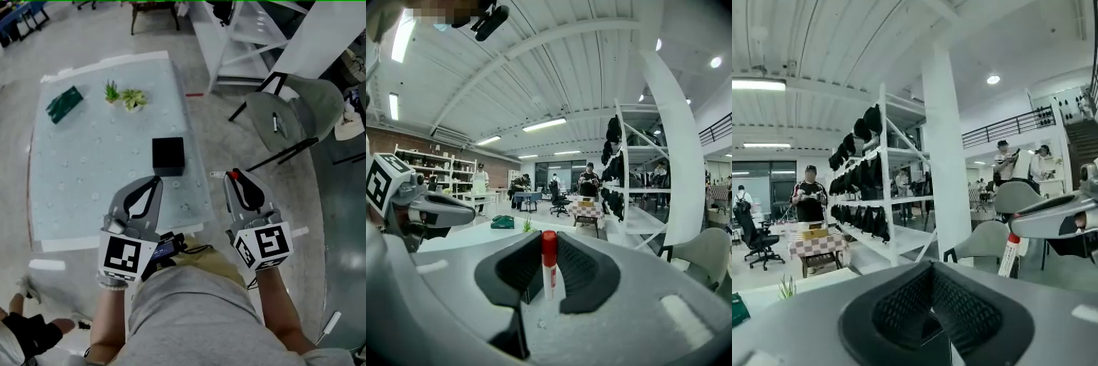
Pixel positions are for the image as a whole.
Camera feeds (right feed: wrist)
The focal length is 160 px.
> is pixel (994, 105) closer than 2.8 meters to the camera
No.
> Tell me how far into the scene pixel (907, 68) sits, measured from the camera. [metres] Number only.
1.88
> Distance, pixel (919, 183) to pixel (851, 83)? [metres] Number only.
2.05
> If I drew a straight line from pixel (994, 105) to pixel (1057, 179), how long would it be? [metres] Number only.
6.02
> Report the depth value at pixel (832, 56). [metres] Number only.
1.66
